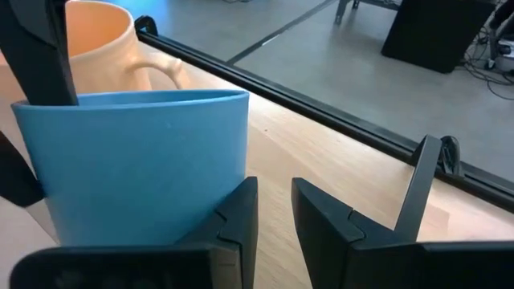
Must the end effector translate rightward to align with the blue cup?
no
Estimate the distance between the camera and the blue cup.
Close to 0.069 m.
Based on the wrist camera, what up or down move of the end effector aligns it with the blue cup?
Shift 0.029 m up to line up.
